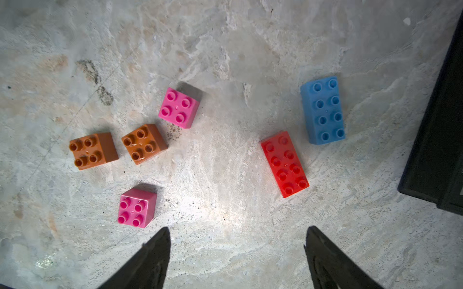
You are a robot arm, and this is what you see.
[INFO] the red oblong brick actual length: 64mm.
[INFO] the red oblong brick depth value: 176mm.
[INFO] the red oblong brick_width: 32mm.
